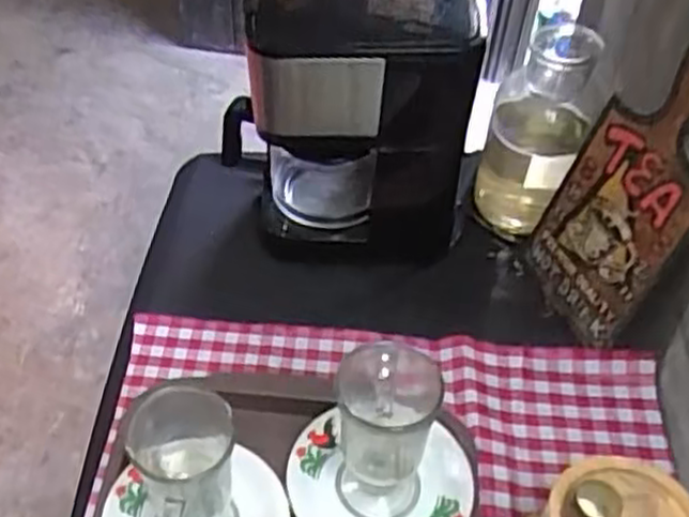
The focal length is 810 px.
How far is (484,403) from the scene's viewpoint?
0.728 m

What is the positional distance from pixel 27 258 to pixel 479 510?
1.251 meters

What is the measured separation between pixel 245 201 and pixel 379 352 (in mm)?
336

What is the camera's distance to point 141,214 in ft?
5.586

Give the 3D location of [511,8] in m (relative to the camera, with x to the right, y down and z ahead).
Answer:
(0.410, -0.622, 2.150)

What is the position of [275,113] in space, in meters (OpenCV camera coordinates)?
(-0.059, -0.119, 0.683)

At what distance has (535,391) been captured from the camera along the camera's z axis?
74.4cm

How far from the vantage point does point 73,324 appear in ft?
5.011

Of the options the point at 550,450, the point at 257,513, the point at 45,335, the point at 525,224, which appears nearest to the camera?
the point at 257,513

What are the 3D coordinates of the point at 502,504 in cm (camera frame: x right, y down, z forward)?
(12.6, 20.0, 66.3)

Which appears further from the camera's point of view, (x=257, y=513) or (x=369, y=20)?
(x=369, y=20)

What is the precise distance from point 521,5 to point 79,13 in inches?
43.36

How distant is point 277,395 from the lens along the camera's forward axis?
2.295 feet

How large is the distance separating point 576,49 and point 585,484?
432mm

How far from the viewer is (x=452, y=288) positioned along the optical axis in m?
0.837

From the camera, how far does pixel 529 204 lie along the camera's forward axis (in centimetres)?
88.3

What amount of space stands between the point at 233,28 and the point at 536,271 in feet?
4.127

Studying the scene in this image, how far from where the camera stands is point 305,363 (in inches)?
29.34

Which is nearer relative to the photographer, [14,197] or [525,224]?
[525,224]

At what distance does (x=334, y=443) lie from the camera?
2.224 ft

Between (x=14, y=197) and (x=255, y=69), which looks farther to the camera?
(x=14, y=197)

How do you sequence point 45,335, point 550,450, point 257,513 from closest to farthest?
point 257,513 < point 550,450 < point 45,335

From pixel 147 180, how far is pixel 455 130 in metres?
1.067
